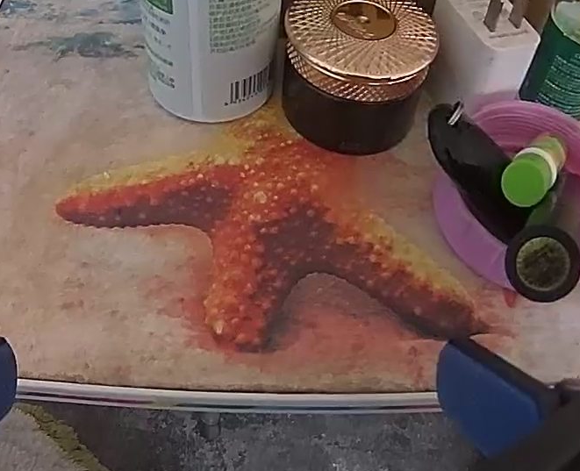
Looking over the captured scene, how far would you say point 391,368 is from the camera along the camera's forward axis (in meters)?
0.212

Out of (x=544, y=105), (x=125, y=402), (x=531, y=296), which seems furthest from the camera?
(x=544, y=105)

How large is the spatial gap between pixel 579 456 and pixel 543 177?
0.134m

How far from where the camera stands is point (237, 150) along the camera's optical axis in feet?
0.842

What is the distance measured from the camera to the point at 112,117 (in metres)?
0.261

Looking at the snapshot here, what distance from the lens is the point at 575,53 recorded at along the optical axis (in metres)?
0.241

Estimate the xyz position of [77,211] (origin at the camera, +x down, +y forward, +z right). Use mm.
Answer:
(-8, 235, -79)

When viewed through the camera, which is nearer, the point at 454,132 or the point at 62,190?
the point at 454,132

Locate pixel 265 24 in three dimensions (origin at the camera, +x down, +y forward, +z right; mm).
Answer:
(-77, 230, -8)

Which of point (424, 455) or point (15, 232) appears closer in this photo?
point (15, 232)

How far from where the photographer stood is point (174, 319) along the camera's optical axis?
0.705 ft

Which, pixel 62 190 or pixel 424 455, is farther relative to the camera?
pixel 424 455

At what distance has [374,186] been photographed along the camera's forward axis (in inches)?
9.93

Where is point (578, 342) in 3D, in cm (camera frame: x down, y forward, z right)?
(4.0, 22.1, 10.6)

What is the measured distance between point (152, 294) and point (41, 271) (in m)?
0.041

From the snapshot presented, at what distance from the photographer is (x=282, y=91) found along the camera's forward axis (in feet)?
0.866

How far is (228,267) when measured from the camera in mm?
227

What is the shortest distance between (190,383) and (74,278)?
0.185 ft

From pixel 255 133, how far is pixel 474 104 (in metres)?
0.091

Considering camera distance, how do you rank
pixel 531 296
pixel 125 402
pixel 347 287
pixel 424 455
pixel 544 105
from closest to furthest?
pixel 531 296 < pixel 125 402 < pixel 347 287 < pixel 544 105 < pixel 424 455

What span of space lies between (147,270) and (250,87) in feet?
0.270

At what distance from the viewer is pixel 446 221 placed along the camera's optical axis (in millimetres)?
234

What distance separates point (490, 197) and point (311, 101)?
0.257 ft
